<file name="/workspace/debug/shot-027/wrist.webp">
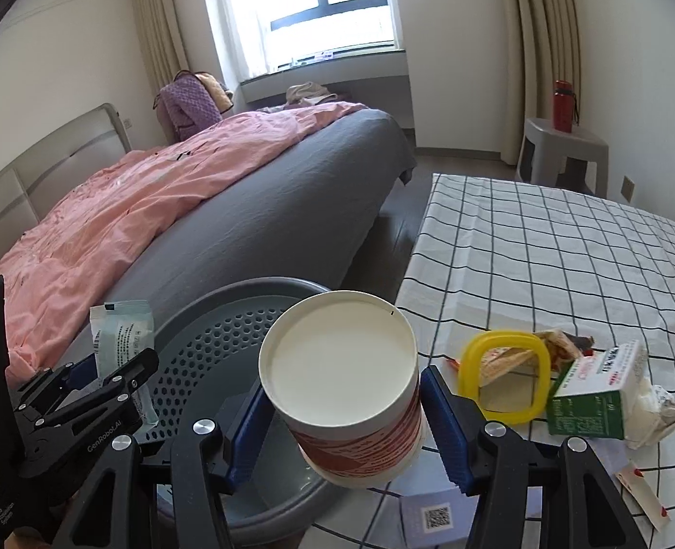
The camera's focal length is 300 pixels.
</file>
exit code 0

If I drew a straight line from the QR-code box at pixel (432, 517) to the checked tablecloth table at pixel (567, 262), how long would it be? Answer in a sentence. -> Measured in 3D, the distance from the QR-code box at pixel (432, 517) to the checked tablecloth table at pixel (567, 262) is 323 mm.
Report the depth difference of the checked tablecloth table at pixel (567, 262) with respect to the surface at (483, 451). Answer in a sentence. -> The depth gap between the surface at (483, 451) and the farther checked tablecloth table at pixel (567, 262) is 220 mm.
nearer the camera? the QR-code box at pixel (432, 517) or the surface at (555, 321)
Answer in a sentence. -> Of the QR-code box at pixel (432, 517) and the surface at (555, 321), the one in front from the camera's view is the QR-code box at pixel (432, 517).
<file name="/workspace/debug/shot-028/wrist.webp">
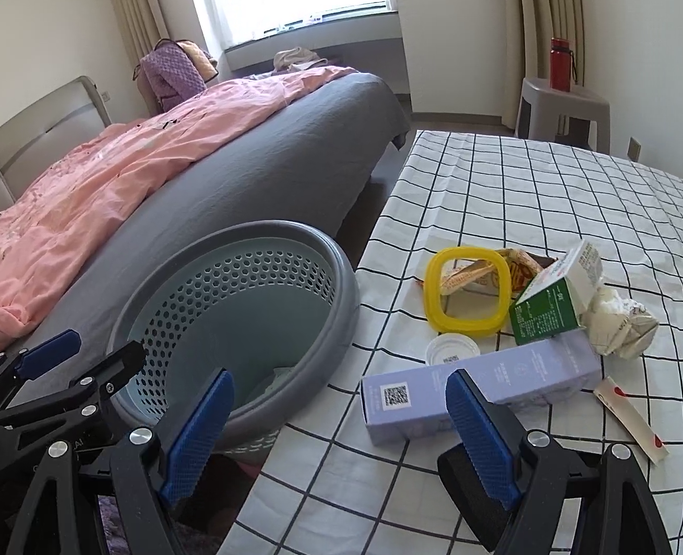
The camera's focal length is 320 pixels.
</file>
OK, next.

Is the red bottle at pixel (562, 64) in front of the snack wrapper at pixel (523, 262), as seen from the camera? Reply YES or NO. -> NO
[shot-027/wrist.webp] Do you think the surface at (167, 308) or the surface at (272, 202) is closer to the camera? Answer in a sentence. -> Between the surface at (167, 308) and the surface at (272, 202), the one more in the foreground is the surface at (167, 308).
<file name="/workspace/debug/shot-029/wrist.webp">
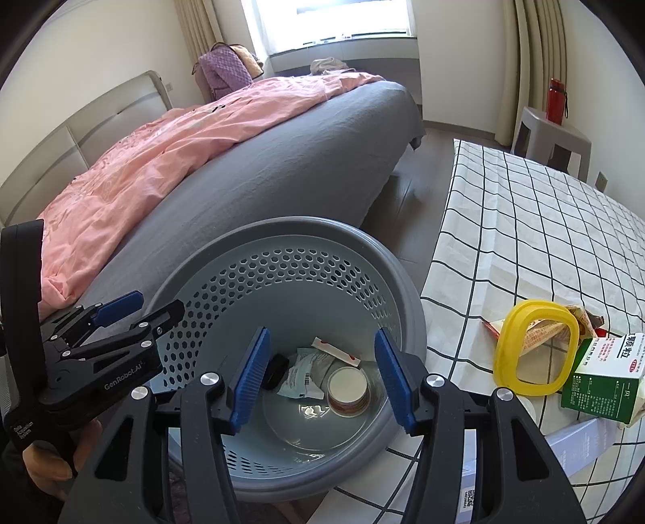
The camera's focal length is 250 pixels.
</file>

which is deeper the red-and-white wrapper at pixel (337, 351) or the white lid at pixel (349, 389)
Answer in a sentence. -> Of the red-and-white wrapper at pixel (337, 351) and the white lid at pixel (349, 389), the one farther from the camera is the red-and-white wrapper.
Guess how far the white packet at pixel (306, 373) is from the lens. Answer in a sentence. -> The estimated depth of the white packet at pixel (306, 373) from the camera is 361 mm.
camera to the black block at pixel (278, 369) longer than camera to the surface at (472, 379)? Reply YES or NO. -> YES
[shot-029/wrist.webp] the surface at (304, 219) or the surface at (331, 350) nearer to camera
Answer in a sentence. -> Between the surface at (304, 219) and the surface at (331, 350), the lens is nearest to the surface at (304, 219).
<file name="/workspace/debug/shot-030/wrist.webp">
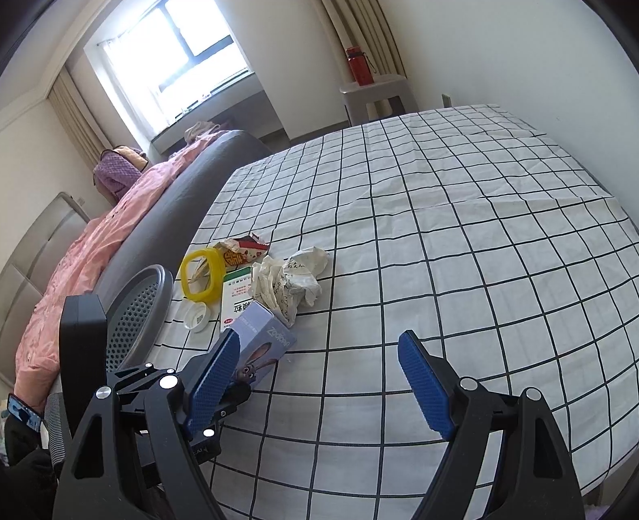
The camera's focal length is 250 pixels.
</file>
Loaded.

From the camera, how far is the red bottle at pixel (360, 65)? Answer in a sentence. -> In this image, the depth of the red bottle at pixel (360, 65) is roughly 796 mm.
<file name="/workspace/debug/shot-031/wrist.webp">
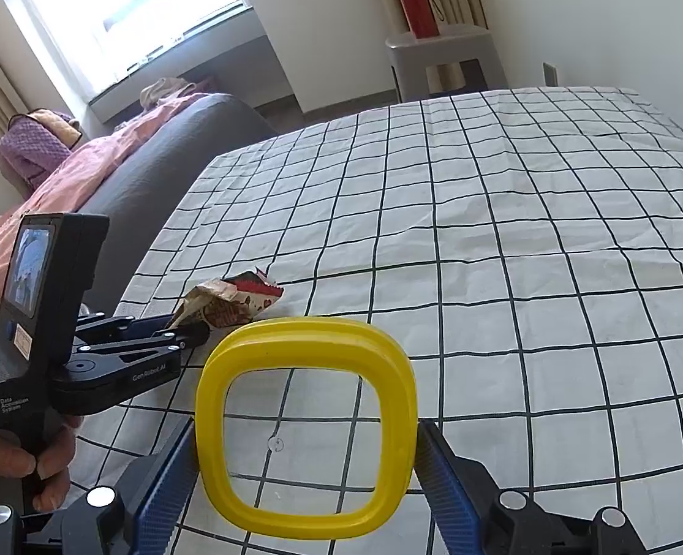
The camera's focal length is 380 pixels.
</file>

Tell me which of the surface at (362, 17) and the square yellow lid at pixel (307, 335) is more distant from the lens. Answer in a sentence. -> Between the square yellow lid at pixel (307, 335) and the surface at (362, 17), the one that lies farther from the camera is the surface at (362, 17).
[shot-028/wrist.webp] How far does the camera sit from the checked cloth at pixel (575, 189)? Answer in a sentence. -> The checked cloth at pixel (575, 189) sits 347 mm from the camera.
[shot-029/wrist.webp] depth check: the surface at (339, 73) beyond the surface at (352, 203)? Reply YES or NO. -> YES
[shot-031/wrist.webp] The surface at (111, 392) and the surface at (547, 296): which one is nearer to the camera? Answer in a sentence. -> Between the surface at (111, 392) and the surface at (547, 296), the one more in the foreground is the surface at (111, 392).
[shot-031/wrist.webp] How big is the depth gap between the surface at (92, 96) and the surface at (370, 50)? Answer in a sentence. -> The front-to-back separation from the surface at (370, 50) back to the surface at (92, 96) is 406 mm.
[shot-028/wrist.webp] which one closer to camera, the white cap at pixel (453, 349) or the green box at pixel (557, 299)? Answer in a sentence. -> Between the white cap at pixel (453, 349) and the green box at pixel (557, 299), the lens is nearest to the green box.
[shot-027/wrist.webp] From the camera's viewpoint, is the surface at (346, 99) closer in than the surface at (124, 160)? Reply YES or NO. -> NO
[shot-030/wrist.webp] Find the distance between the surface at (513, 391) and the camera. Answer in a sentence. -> By my estimate, the surface at (513, 391) is 114 mm from the camera.
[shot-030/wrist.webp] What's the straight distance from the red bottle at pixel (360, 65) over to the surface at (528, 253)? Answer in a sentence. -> Measured in 3D, the distance from the red bottle at pixel (360, 65) to the surface at (528, 253) is 1018 mm.
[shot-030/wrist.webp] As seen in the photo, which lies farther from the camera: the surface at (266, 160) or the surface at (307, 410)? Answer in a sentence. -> Depth comparison of the surface at (266, 160) and the surface at (307, 410): the farther is the surface at (266, 160).
